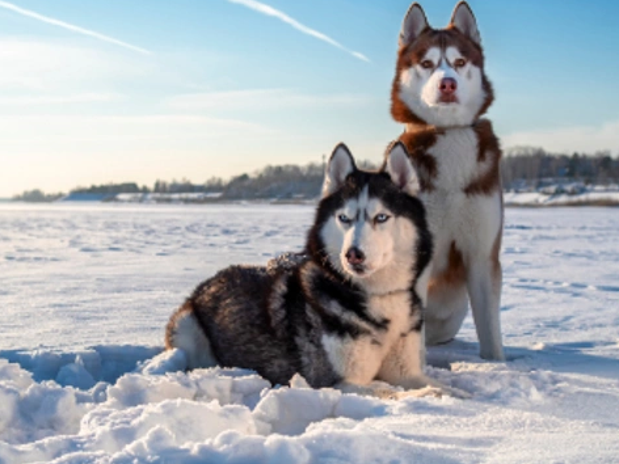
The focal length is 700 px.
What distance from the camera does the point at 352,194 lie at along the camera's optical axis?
3738mm

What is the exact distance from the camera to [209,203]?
6609 centimetres

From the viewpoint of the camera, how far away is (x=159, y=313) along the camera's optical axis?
6.57 m

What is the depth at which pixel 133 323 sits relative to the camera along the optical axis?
6017mm

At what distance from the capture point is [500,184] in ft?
15.4

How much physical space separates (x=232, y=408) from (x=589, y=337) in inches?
153

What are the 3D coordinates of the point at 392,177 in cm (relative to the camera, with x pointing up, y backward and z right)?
(30, -387, 46)

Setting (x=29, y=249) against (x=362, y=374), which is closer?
(x=362, y=374)

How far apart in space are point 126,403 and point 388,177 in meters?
1.82

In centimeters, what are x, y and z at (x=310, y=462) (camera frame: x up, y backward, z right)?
(-79, -240, 0)

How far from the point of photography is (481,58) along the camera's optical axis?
4.70 m

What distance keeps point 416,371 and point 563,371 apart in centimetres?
113

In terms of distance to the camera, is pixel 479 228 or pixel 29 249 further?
pixel 29 249

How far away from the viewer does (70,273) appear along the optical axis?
979 centimetres

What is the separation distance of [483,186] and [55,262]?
28.7ft

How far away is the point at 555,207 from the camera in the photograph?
4624 centimetres

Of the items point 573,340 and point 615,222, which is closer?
point 573,340

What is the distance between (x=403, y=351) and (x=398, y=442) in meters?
1.27

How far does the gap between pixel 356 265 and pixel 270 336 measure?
31.6 inches

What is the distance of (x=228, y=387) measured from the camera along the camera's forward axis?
3.56m

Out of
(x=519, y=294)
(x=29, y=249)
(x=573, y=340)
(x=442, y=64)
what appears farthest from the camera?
(x=29, y=249)

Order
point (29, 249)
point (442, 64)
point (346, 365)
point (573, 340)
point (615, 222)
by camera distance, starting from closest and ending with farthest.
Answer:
1. point (346, 365)
2. point (442, 64)
3. point (573, 340)
4. point (29, 249)
5. point (615, 222)

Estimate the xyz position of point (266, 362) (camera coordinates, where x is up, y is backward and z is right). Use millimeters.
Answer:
(-745, -3964, -244)
